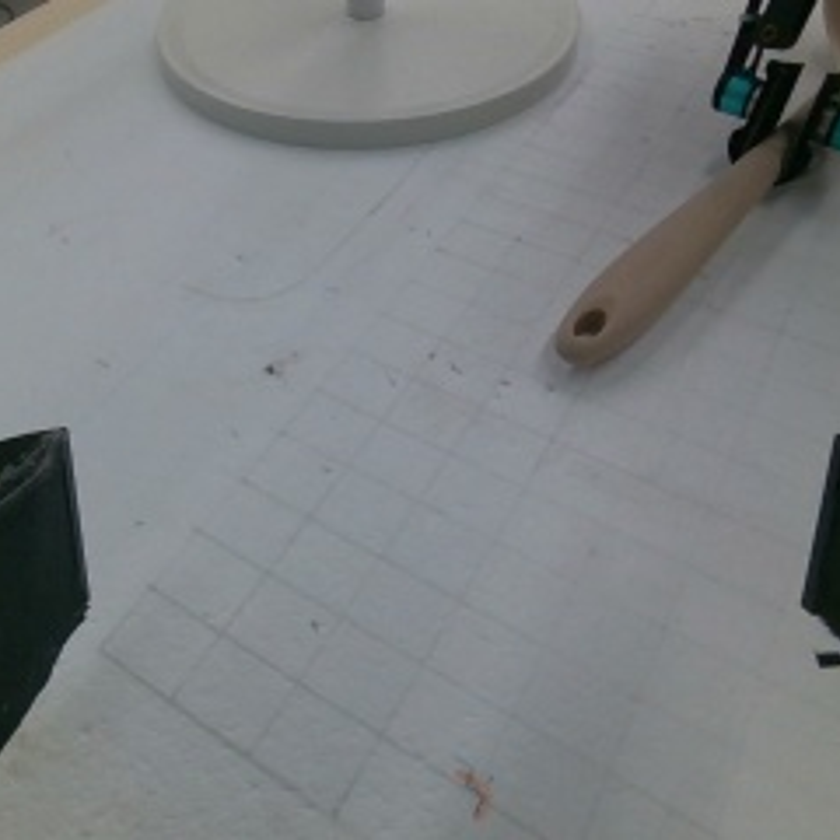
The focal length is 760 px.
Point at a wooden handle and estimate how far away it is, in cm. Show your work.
Location: (649, 274)
Edges: (658, 226), (700, 268)
Span in the image = sqrt((700 - 658)^2 + (268 - 226)^2) = 59 px
Real span ≈ 2.0 cm
Distance from the camera = focal length * real span / span in the image = 760 * 2.0 / 59 = 25.8 cm
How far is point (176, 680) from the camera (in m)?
0.18
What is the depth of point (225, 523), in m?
0.21
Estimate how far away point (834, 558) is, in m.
0.09
